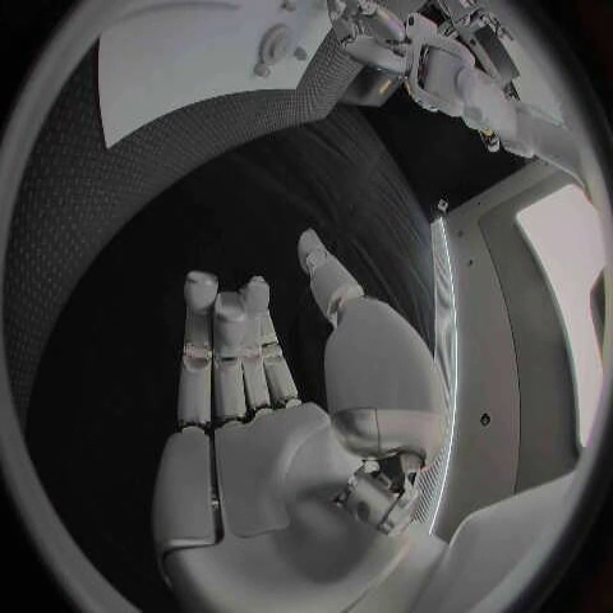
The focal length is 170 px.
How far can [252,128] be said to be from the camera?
12.00 inches

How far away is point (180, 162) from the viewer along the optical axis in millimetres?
203

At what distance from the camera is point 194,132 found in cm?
18.3

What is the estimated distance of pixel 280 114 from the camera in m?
0.346

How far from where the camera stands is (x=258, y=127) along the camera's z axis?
1.053 feet

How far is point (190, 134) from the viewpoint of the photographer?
18.1 cm
